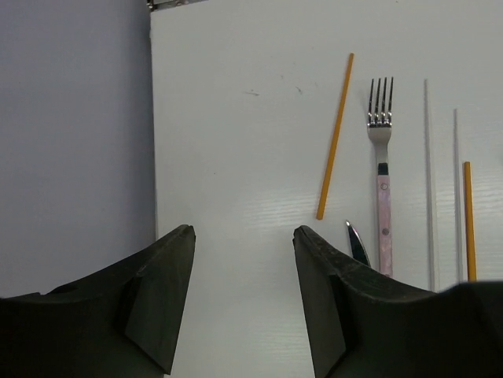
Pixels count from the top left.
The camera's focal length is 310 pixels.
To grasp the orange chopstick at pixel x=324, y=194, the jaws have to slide right.
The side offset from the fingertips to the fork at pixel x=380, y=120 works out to 14.1 centimetres to the right.
